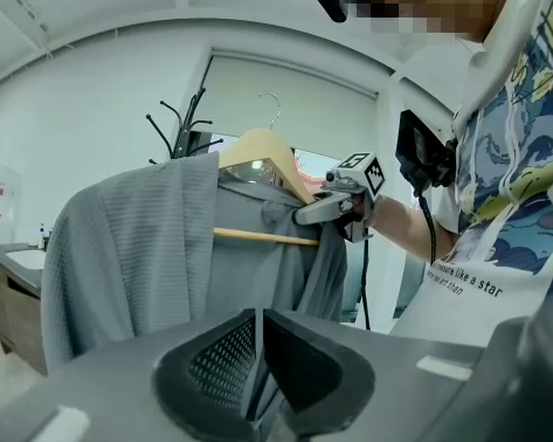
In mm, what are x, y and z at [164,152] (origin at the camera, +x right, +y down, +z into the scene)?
(-656, -413, 890)

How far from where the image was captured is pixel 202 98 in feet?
3.633

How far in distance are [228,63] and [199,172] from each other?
160.5 cm

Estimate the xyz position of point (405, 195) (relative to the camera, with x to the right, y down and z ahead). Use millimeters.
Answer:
(1004, -199, 1229)

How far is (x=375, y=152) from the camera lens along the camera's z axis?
4.496 ft

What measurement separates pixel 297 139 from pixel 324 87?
620 mm

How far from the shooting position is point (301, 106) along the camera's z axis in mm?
1245

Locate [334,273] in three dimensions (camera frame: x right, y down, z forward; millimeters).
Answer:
(110, 97, 317)

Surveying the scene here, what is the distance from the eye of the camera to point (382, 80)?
1270 millimetres

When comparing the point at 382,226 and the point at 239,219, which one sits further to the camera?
the point at 382,226

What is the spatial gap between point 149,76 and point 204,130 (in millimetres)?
604

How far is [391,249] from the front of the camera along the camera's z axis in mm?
1175

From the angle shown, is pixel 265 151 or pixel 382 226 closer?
pixel 265 151

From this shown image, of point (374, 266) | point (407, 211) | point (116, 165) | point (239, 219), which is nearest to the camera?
point (239, 219)

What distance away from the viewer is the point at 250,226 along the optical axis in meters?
0.240

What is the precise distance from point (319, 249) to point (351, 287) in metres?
1.493

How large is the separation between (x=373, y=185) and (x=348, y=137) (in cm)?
127.1

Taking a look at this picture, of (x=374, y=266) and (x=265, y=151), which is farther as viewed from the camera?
(x=374, y=266)

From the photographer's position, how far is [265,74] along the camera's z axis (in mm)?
1201

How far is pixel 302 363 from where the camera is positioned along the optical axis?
0.219 ft

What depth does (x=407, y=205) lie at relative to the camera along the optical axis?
122.9 centimetres

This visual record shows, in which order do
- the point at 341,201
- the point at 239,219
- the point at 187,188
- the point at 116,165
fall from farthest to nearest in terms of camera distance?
the point at 116,165
the point at 341,201
the point at 239,219
the point at 187,188

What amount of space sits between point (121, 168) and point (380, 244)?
1.859m
